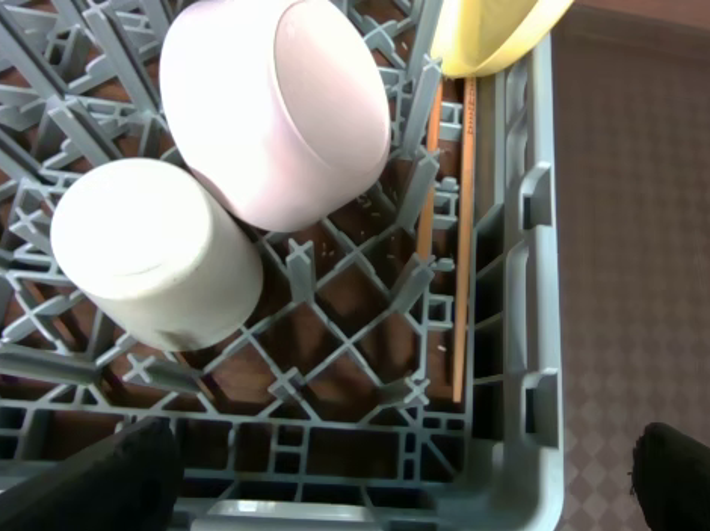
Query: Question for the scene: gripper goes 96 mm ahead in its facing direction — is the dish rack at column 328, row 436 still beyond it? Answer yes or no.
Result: yes
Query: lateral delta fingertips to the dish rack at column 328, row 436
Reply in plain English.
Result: Probably 42 mm to the left.
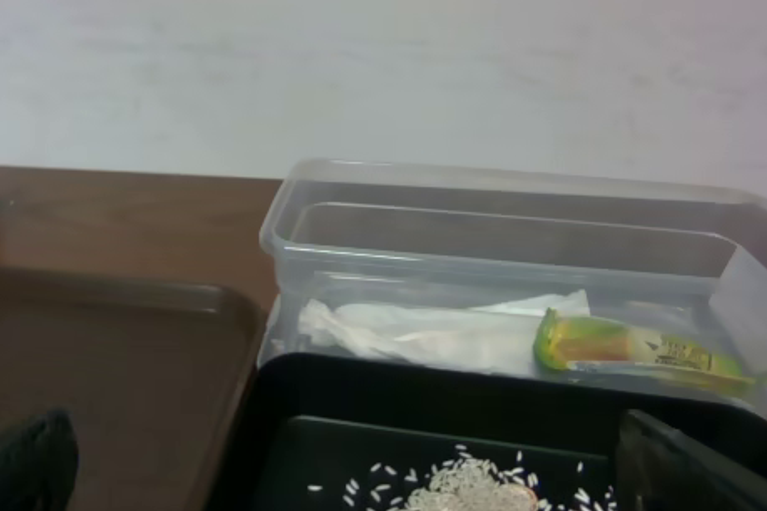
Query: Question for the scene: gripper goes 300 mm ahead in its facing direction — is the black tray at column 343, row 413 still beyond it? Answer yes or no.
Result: no
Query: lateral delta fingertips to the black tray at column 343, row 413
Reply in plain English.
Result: Probably 3 mm to the right.
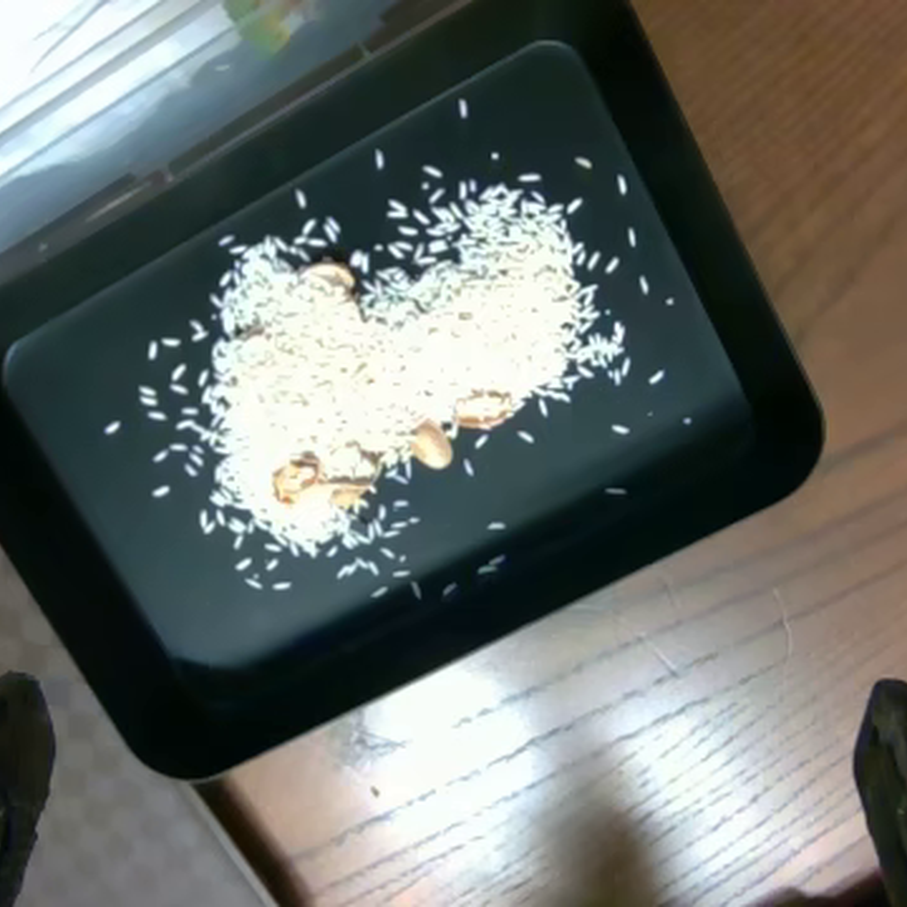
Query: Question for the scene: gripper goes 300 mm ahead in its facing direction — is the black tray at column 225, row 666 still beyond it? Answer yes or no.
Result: no
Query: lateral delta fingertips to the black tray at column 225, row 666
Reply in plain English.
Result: Probably 90 mm to the left.
